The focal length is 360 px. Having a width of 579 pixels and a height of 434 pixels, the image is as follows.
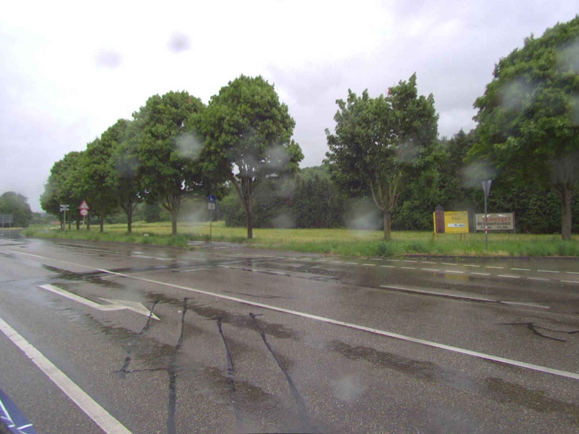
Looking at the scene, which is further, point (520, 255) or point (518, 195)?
point (518, 195)

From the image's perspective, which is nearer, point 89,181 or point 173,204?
point 173,204

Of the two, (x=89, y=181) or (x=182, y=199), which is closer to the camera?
(x=182, y=199)

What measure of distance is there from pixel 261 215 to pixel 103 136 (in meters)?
34.9

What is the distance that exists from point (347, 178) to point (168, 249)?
36.6 feet

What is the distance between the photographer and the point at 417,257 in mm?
14835

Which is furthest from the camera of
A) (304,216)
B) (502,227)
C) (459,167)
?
(304,216)

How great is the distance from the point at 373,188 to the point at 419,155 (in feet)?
10.1

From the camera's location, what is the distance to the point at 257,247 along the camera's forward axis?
19.9 metres

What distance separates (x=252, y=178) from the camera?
24.6 meters

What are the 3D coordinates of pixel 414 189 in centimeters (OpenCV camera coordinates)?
(706, -150, 2053)

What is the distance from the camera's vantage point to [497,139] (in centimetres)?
2004

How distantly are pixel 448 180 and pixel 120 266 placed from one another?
135 ft

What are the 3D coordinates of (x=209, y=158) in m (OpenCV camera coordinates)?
(-4.99, -3.58, 22.46)

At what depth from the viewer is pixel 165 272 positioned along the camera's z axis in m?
10.7

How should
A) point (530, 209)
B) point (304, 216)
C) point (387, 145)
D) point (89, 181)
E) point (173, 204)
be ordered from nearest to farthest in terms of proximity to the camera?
point (387, 145) → point (173, 204) → point (89, 181) → point (530, 209) → point (304, 216)

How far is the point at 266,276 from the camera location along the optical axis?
9.89m

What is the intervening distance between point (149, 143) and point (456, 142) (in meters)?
36.2

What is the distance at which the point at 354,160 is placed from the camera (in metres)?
21.0

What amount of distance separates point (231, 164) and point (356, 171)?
7728 mm

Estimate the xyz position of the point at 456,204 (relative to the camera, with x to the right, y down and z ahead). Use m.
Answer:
(19.24, -1.36, 42.06)

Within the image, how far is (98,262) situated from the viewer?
1375 centimetres

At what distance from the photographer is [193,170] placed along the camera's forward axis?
91.0ft
